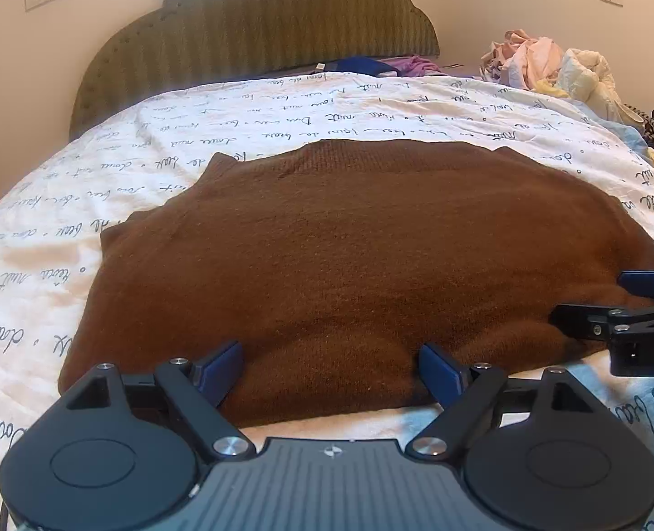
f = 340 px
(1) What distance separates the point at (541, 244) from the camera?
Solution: 19.3 cm.
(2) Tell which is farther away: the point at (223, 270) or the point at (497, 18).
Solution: The point at (497, 18).
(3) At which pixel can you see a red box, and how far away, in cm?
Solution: This photo doesn't show any red box.
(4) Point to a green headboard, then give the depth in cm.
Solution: (264, 33), 106.9 cm
